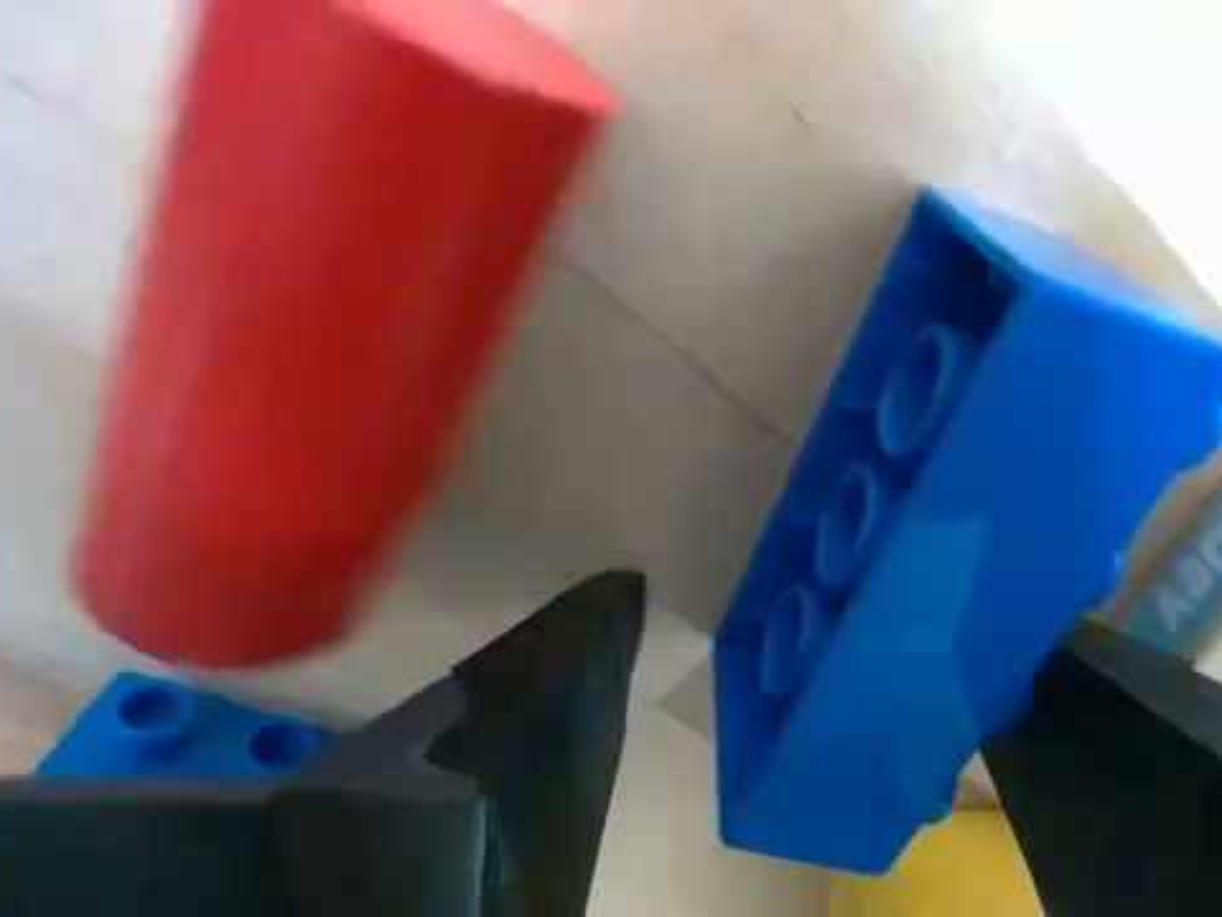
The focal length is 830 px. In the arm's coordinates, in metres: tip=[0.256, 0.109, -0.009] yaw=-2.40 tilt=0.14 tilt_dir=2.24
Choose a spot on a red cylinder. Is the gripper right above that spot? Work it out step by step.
Red cylinder: at (311, 332)
Spot straight below the gripper: (799, 604)
Gap right in the image ~ -0.042 m
Gap up in the image ~ 0.047 m
Image right, in the arm's axes = (cos(yaw), sin(yaw)) = (cos(-2.40), sin(-2.40)) = (-0.737, -0.675)
Image up, in the arm's axes = (-sin(yaw), cos(yaw)) = (0.675, -0.737)
Move = gap right * image right + gap up * image up = -0.042 * (-0.737, -0.675) + 0.047 * (0.675, -0.737) = (0.063, -0.006) m
New position = tip + move = (0.256, 0.109) + (0.063, -0.006) = (0.319, 0.103) m
Distance to move = sqrt(0.063**2 + (-0.006)**2) = 0.063 m
Lined up (within 0.02 m)? 0.063 >= 0.02, so no
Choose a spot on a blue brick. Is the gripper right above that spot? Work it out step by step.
Blue brick: at (950, 520)
Spot straight below the gripper: (799, 604)
Gap right in the image ~ 0.009 m
Gap up in the image ~ 0.031 m
Image right, in the arm's axes = (cos(yaw), sin(yaw)) = (cos(-2.40), sin(-2.40)) = (-0.737, -0.675)
Image up, in the arm's axes = (-sin(yaw), cos(yaw)) = (0.675, -0.737)
Move = gap right * image right + gap up * image up = 0.009 * (-0.737, -0.675) + 0.031 * (0.675, -0.737) = (0.014, -0.029) m
New position = tip + move = (0.256, 0.109) + (0.014, -0.029) = (0.270, 0.080) m
Distance to move = sqrt(0.014**2 + (-0.029)**2) = 0.032 m
Lined up (within 0.02 m)? 0.032 >= 0.02, so no
